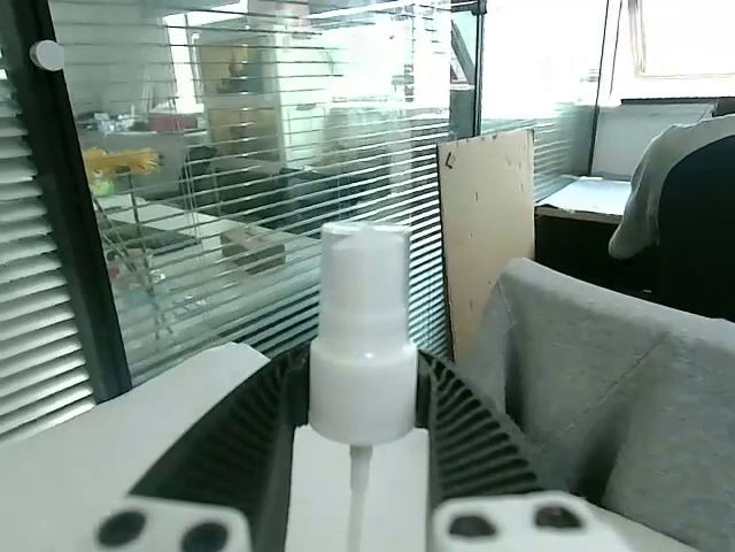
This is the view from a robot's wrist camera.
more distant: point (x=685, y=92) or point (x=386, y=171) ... point (x=685, y=92)
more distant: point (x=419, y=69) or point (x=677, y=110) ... point (x=677, y=110)
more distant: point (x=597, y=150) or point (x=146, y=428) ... point (x=597, y=150)
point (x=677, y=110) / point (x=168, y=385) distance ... 7 ft
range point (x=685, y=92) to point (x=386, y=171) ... 5 ft
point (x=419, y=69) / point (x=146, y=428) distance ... 3 ft
